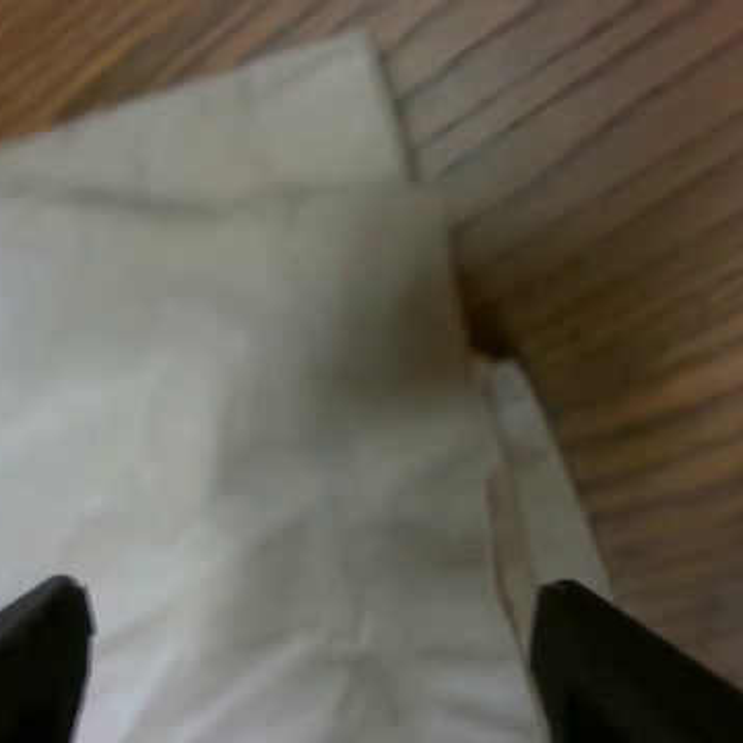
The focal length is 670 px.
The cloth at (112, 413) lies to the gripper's left.
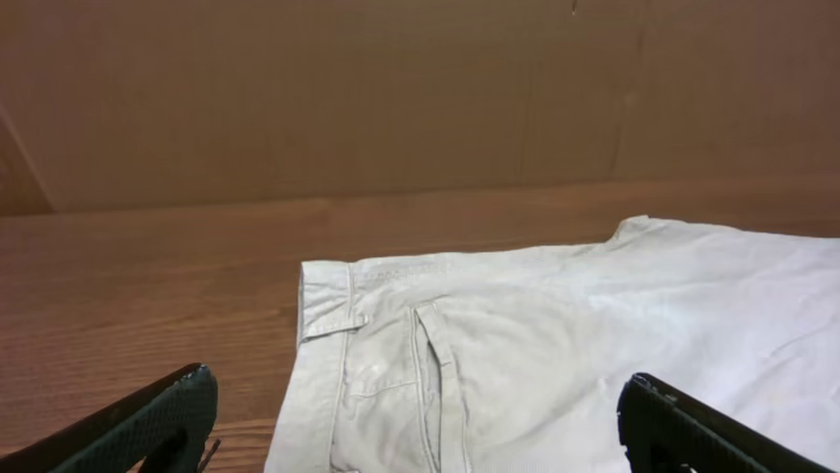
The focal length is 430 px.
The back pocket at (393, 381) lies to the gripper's left.
